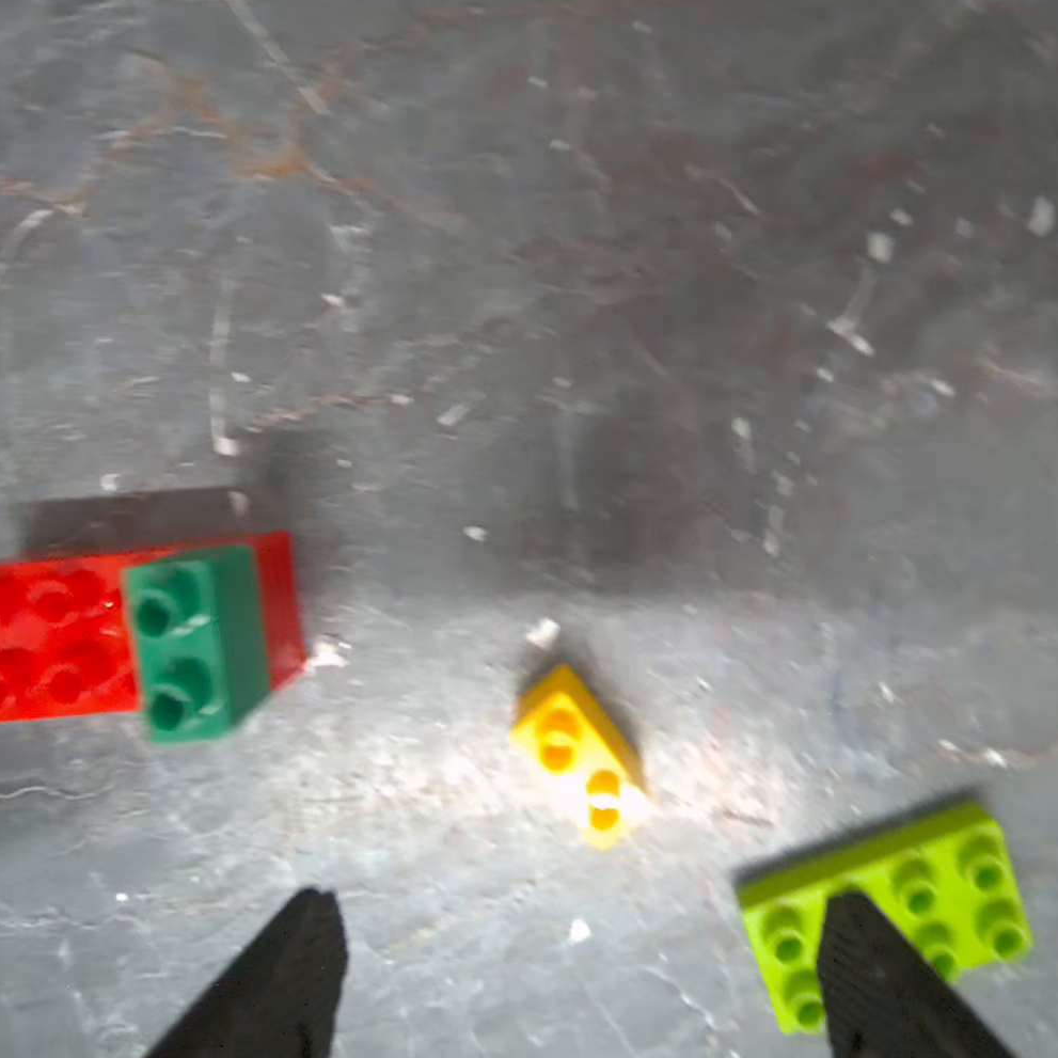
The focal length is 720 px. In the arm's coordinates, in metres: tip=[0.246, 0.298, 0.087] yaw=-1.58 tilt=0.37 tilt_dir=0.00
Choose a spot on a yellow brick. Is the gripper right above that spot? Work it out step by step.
Yellow brick: at (581, 749)
Spot straight below the gripper: (599, 736)
Gap right in the picture ~ -0.004 m
Gap up in the picture ~ -0.002 m
Picture right, in the arm's axes = (cos(yaw), sin(yaw)) = (cos(-1.58), sin(-1.58)) = (-0.009, -1.000)
Picture up, in the arm's axes = (-sin(yaw), cos(yaw)) = (1.000, -0.009)
Move = gap right * picture right + gap up * picture up = -0.004 * (-0.009, -1.000) + (-0.002) * (1.000, -0.009) = (-0.002, 0.004) m
Target = tip + move = (0.246, 0.298) + (-0.002, 0.004) = (0.244, 0.302) m
Distance to move = sqrt((-0.002)**2 + 0.004**2) = 0.004 m
Lined up (within 0.02 m)? 0.004 < 0.02, so yes
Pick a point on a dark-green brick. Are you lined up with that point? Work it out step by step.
Dark-green brick: at (199, 643)
Spot straight below the gripper: (599, 736)
Gap right in the picture ~ -0.074 m
Gap up in the picture ~ 0.024 m
Picture right, in the arm's axes = (cos(yaw), sin(yaw)) = (cos(-1.58), sin(-1.58)) = (-0.009, -1.000)
Picture up, in the arm's axes = (-sin(yaw), cos(yaw)) = (1.000, -0.009)
Move = gap right * picture right + gap up * picture up = -0.074 * (-0.009, -1.000) + 0.024 * (1.000, -0.009) = (0.025, 0.074) m
Target = tip + move = (0.246, 0.298) + (0.025, 0.074) = (0.271, 0.372) m
Distance to move = sqrt(0.025**2 + 0.074**2) = 0.078 m
Lined up (within 0.02 m)? 0.078 >= 0.02, so no
